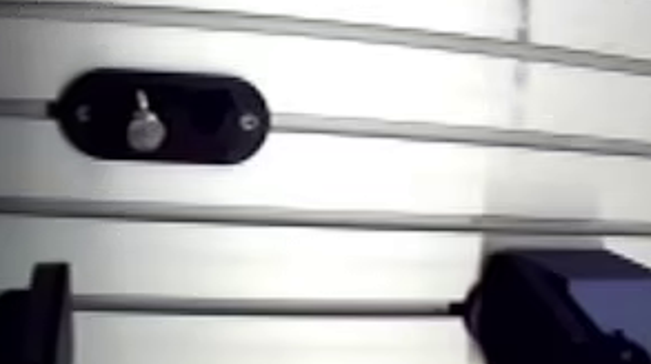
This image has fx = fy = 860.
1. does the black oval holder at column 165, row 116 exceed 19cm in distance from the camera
Yes.
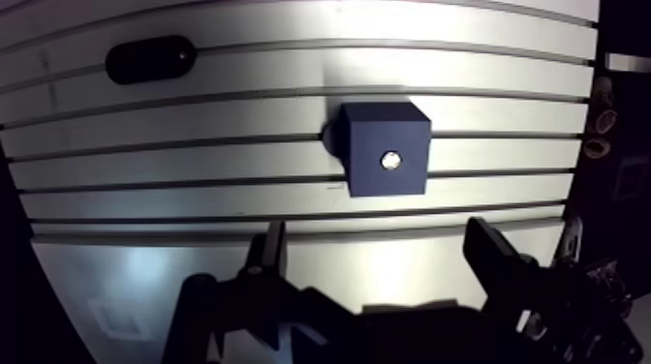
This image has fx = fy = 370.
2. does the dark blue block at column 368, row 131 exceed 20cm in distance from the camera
Yes.
